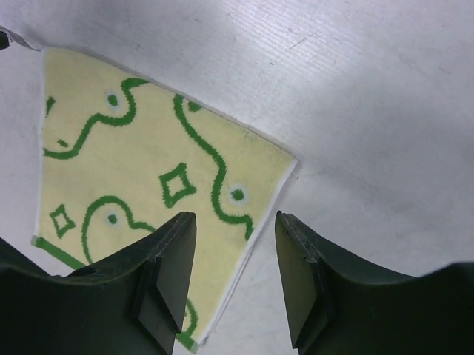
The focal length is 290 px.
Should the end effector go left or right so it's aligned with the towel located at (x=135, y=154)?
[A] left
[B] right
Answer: [A]
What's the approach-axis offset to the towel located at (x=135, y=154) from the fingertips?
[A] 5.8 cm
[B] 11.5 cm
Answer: [B]
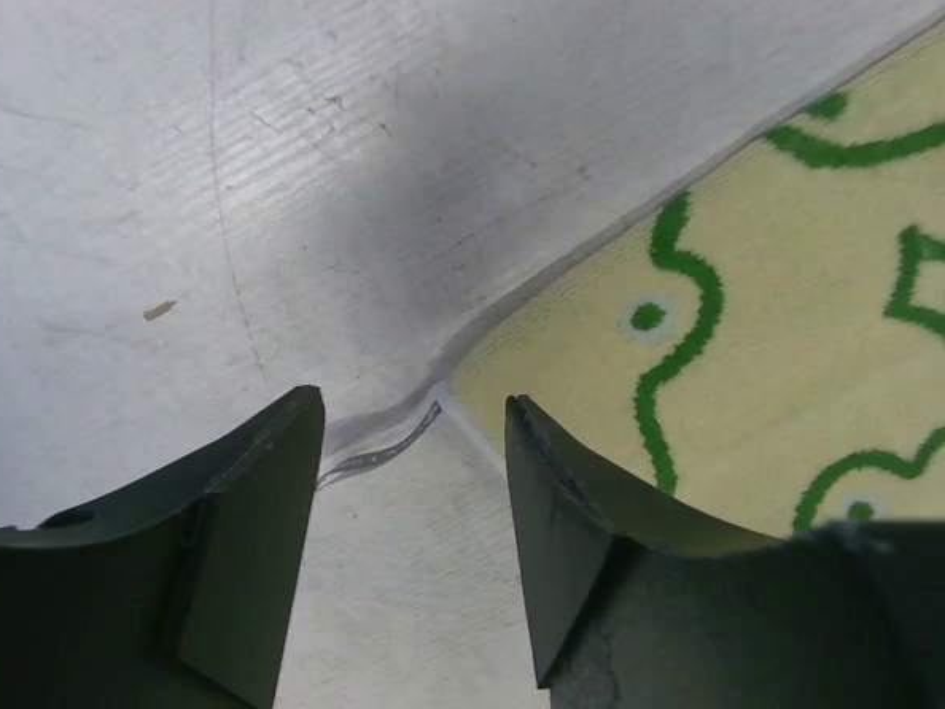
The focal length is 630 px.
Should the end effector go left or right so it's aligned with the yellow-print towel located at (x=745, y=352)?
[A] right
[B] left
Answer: [A]
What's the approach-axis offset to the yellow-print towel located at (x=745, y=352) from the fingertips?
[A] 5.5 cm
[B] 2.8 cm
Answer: [A]
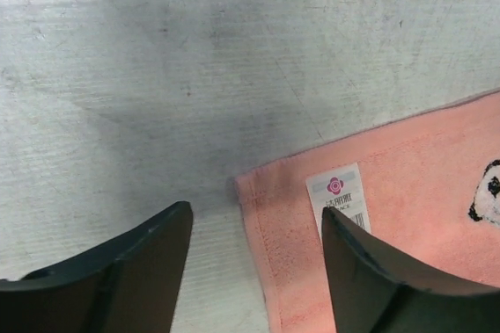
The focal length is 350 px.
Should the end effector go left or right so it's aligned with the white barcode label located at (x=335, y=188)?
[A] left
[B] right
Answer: [B]
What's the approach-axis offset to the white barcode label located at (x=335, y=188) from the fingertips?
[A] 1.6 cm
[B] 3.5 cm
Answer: [B]
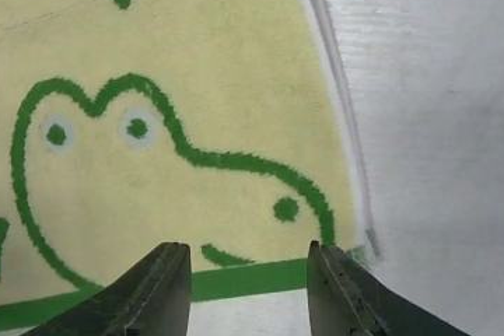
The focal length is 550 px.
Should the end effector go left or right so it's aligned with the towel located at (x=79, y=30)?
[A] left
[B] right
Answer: [A]
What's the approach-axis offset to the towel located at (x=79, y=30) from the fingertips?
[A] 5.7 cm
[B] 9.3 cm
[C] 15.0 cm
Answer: [C]
